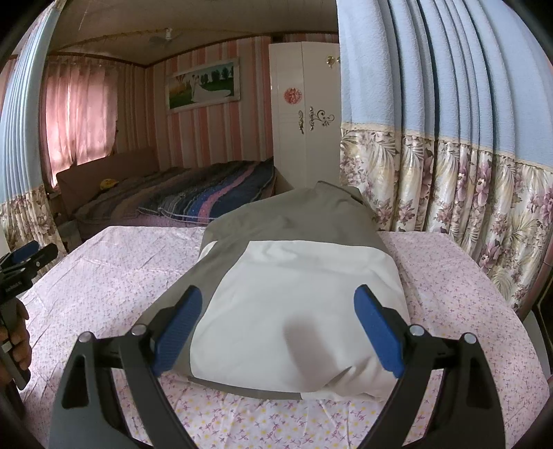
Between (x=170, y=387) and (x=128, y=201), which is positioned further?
(x=128, y=201)

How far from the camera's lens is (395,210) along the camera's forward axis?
1.484 ft

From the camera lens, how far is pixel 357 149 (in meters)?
0.464

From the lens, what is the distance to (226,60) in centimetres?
245.9

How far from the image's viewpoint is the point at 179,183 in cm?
196.0

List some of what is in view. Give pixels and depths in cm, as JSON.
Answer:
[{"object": "flowered curtain", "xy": [449, 172], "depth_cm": 37.2}, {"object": "folded grey-and-white garment", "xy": [294, 297], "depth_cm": 18.5}]

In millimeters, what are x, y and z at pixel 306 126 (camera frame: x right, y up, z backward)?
(343, 1193, -2308)

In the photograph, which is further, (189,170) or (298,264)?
(189,170)

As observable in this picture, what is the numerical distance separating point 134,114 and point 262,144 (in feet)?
7.476

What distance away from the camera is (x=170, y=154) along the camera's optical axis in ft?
10.505

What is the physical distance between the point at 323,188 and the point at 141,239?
46.5 centimetres

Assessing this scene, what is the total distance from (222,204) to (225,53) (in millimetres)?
2790

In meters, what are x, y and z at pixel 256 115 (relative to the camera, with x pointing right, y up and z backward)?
(-0.301, 1.644, -2.828)

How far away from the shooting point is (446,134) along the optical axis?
346 millimetres

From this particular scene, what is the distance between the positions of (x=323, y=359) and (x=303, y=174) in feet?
8.350

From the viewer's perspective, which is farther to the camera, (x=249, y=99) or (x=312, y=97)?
(x=249, y=99)

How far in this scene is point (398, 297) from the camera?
0.179 meters

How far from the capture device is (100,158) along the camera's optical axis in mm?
2079
